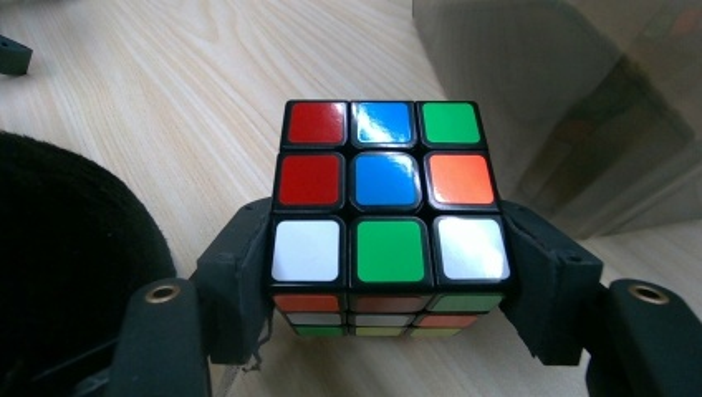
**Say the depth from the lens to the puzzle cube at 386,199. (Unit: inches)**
3.0

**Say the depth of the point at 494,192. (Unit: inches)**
3.1

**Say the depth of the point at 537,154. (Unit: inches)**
5.1

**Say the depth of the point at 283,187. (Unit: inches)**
3.1

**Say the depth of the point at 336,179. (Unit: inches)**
3.1

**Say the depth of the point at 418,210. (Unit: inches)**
3.0

